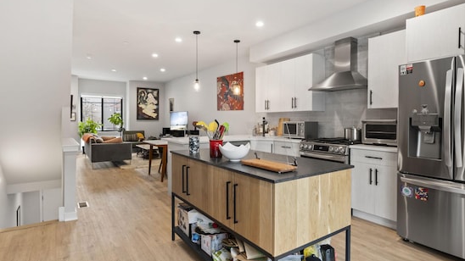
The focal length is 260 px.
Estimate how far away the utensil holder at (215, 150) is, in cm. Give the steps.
Edge pixels: (216, 139), (216, 158)
Physical size: about 17.0 cm
Size in the image = 158 - 139 = 19 px
Depth = focal length * physical size / size in the image = 260 * 17.0 / 19 = 232.6 cm
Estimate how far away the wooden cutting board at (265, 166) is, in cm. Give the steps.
Edge pixels: (241, 160), (295, 170)
Physical size: about 37.7 cm
Size in the image = sqrt((295 - 241)^2 + (170 - 160)^2) = 55 px
Depth = focal length * physical size / size in the image = 260 * 37.7 / 55 = 178.2 cm
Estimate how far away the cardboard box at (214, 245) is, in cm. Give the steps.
Edge pixels: (200, 236), (227, 236)
Physical size: about 22.5 cm
Size in the image = 227 - 200 = 27 px
Depth = focal length * physical size / size in the image = 260 * 22.5 / 27 = 216.7 cm
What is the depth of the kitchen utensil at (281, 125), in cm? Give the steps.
Edge pixels: (285, 117), (276, 135)
Physical size: about 39.0 cm
Size in the image = sqrt((285 - 276)^2 + (135 - 117)^2) = 20 px
Depth = focal length * physical size / size in the image = 260 * 39.0 / 20 = 507.0 cm
